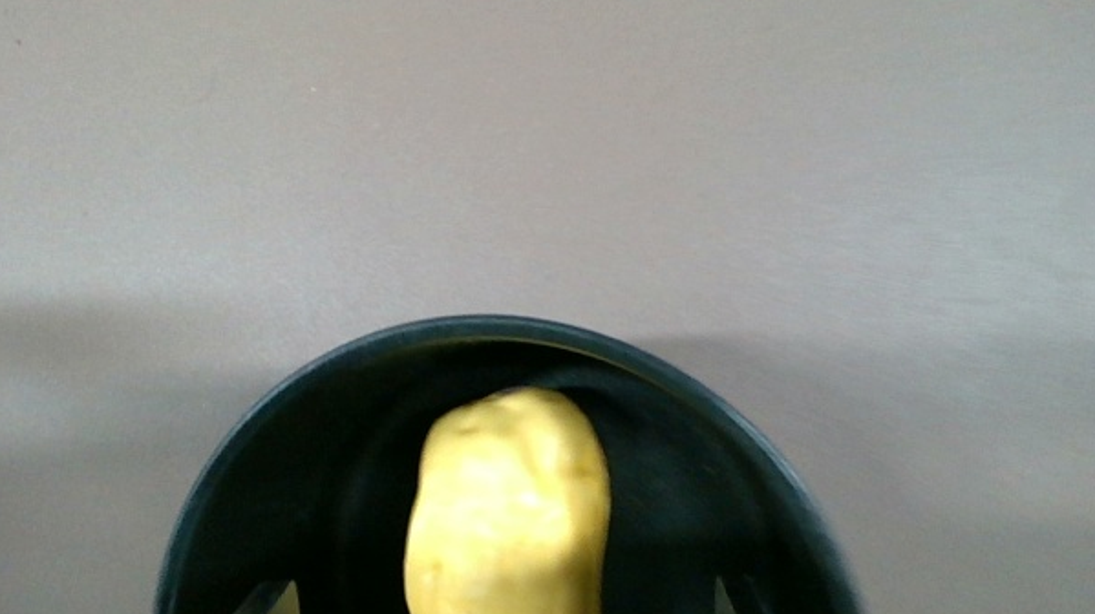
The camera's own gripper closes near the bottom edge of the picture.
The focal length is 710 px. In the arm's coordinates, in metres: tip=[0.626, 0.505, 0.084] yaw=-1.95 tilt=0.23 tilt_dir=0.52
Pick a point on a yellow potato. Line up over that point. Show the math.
Yellow potato: pixel (507, 527)
Spot straight below the gripper: (518, 577)
Offset right in the image ≈ -0.003 m
Offset up in the image ≈ 0.012 m
Image right, in the arm's axes = (cos(yaw), sin(yaw)) = (cos(-1.95), sin(-1.95)) = (-0.370, -0.929)
Image up, in the arm's axes = (-sin(yaw), cos(yaw)) = (0.929, -0.370)
Move = offset right × image right + offset up × image up = -0.003 × (-0.370, -0.929) + 0.012 × (0.929, -0.370) = (0.012, -0.002) m
Target = tip + move = (0.626, 0.505) + (0.012, -0.002) = (0.638, 0.503) m
Distance to move = √(0.012² + (-0.002)²) = 0.012 m
Lined up before the move (within 0.02 m)? 0.012 < 0.02, so yes
